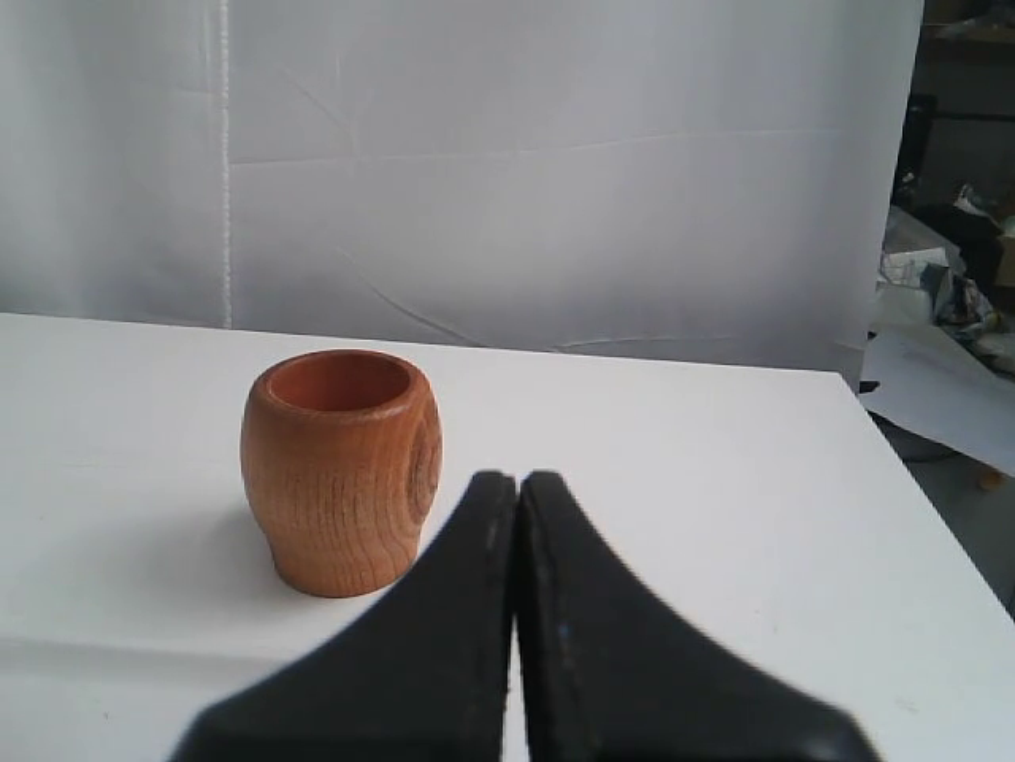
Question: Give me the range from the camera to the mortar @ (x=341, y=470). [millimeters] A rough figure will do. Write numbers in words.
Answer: Three hundred eighty-three millimetres

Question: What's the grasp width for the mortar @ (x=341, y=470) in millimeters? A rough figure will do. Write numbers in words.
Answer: One hundred five millimetres

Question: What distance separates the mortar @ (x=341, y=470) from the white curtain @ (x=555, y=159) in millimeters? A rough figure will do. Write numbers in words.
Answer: Four hundred eighty-two millimetres

